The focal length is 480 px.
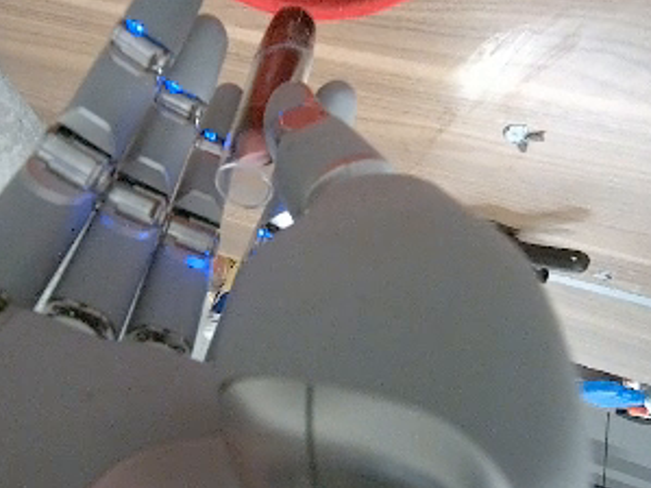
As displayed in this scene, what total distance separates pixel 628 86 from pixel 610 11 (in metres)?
0.055

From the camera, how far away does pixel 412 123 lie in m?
0.387

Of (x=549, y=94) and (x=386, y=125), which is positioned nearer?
(x=549, y=94)

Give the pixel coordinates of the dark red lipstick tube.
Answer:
(279, 53)

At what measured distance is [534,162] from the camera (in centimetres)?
39.6

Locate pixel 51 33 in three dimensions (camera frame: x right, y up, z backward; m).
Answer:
(-0.242, 0.171, -0.385)

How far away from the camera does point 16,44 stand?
0.410 meters

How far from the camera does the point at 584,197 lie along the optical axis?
42.1 cm

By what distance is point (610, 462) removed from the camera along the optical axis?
233.9 cm

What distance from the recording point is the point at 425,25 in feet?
0.990

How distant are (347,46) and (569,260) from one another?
0.863 ft

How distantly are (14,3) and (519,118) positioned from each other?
0.404 m

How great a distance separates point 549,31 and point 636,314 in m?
0.406

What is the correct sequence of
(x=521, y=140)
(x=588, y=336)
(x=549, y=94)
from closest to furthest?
(x=549, y=94) < (x=521, y=140) < (x=588, y=336)

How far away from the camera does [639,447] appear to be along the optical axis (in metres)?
2.369

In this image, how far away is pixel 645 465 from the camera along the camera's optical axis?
2.301 m

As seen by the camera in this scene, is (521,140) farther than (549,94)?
Yes

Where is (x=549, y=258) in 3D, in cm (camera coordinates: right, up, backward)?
(18.8, -1.1, -46.1)
